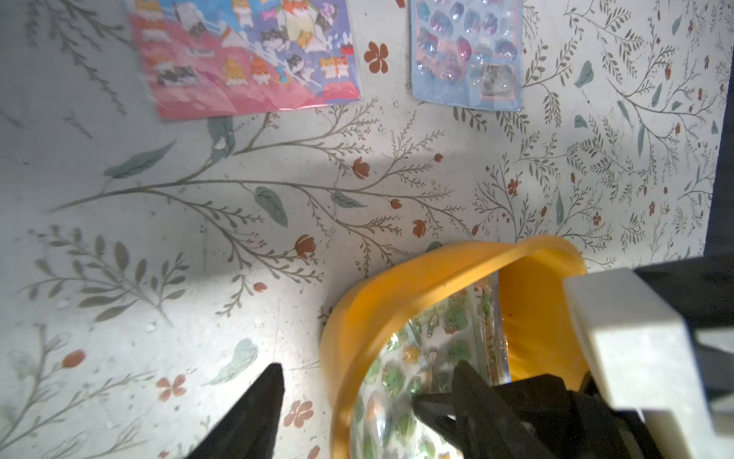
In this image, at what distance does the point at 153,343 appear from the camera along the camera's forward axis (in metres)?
0.12

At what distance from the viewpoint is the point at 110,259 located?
10.8cm

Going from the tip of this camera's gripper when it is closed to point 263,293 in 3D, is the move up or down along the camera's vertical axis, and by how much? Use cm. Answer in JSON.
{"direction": "up", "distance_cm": 1.9}

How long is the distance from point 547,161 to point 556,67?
73mm

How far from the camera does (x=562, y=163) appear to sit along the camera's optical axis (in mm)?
234

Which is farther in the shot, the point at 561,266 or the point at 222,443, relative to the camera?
the point at 561,266

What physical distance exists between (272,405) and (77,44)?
144mm

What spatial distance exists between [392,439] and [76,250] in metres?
0.17

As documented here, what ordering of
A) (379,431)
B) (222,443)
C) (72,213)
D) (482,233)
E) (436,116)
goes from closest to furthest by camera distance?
(222,443)
(72,213)
(379,431)
(436,116)
(482,233)

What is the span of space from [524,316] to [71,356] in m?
0.25

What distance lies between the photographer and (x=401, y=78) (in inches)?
6.17

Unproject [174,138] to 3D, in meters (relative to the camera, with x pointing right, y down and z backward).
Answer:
(-0.084, -0.037, -0.113)

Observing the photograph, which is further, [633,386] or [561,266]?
[561,266]

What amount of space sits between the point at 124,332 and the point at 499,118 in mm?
254

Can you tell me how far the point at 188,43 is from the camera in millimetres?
111

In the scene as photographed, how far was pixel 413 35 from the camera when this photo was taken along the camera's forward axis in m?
0.15

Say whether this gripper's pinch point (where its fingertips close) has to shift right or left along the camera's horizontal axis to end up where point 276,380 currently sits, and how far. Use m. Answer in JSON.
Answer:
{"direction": "left", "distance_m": 0.031}

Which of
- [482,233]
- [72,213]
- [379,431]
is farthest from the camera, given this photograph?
[482,233]

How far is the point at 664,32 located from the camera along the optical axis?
28.7 centimetres

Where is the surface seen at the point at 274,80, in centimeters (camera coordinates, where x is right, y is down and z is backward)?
(-4.5, -6.9, -12.7)

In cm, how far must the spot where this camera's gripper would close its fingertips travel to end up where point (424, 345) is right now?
6.9

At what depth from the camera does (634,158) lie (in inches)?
11.37

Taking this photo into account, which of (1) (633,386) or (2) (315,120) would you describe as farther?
(2) (315,120)

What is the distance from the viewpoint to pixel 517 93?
7.64 inches

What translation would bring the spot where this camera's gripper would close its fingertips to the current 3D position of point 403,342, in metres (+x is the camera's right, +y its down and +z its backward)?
(0.021, 0.010, -0.051)

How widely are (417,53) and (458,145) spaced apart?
0.201 feet

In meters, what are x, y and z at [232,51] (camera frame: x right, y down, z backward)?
(-0.062, -0.076, -0.118)
